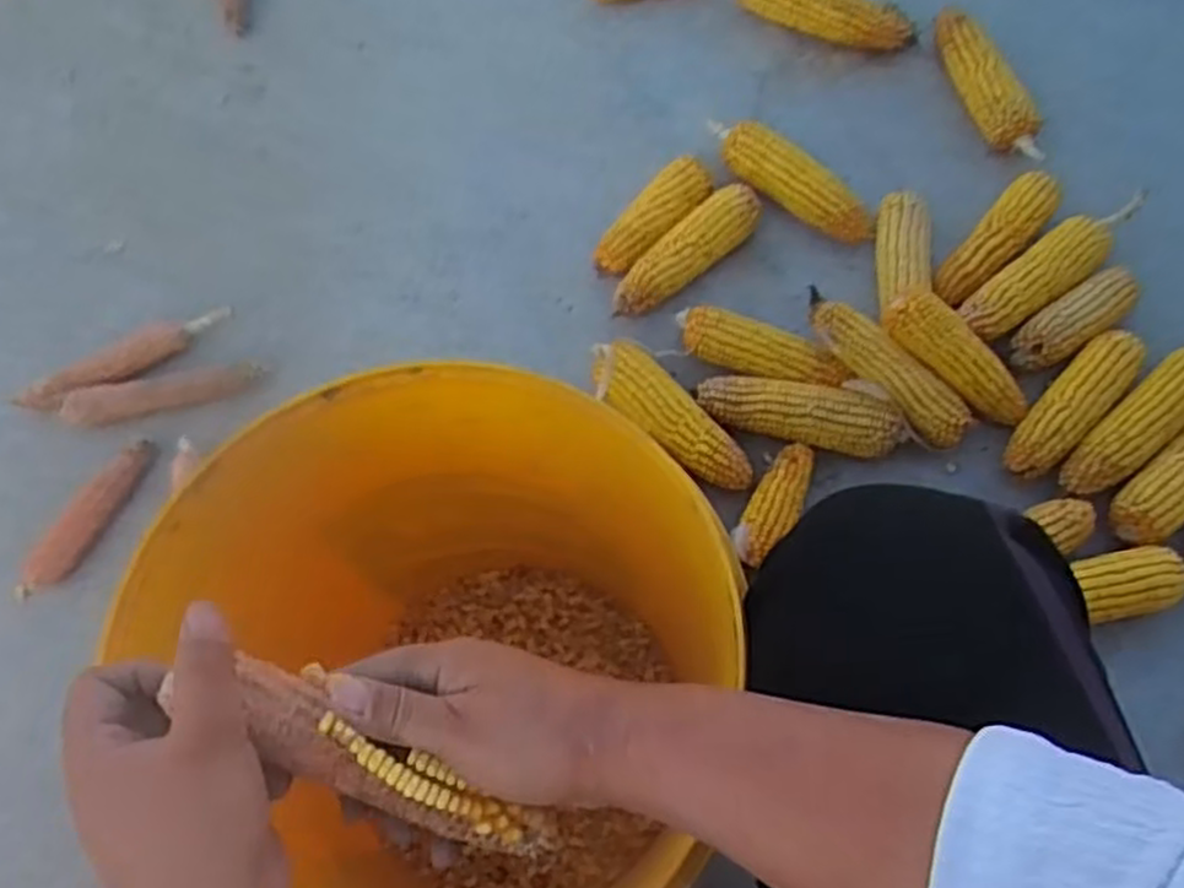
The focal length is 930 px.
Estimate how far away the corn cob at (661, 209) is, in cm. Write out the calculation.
Opposite edges: (595, 267), (704, 164)
True size ≈ 14.5 cm
Size in pixels = √((704 - 595)² + (267 - 164)²) = 150 px
Distance = focal length × true size / size in pixels = 930 × 14.5 / 150 = 89.9 cm
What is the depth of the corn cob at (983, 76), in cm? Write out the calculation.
Opposite edges: (940, 11), (1039, 161)
True size ≈ 18.6 cm
Size in pixels = √((1039 - 940)² + (161 - 11)²) = 180 px
Distance = focal length × true size / size in pixels = 930 × 18.6 / 180 = 96.1 cm
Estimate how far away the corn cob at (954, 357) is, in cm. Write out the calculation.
Opposite edges: (894, 299), (1024, 417)
True size ≈ 15.2 cm
Size in pixels = √((1024 - 894)² + (417 - 299)²) = 176 px
Distance = focal length × true size / size in pixels = 930 × 15.2 / 176 = 80.3 cm
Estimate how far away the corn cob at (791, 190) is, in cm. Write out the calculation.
Opposite edges: (711, 123), (873, 235)
True size ≈ 19.5 cm
Size in pixels = √((873 - 711)² + (235 - 123)²) = 197 px
Distance = focal length × true size / size in pixels = 930 × 19.5 / 197 = 92.1 cm
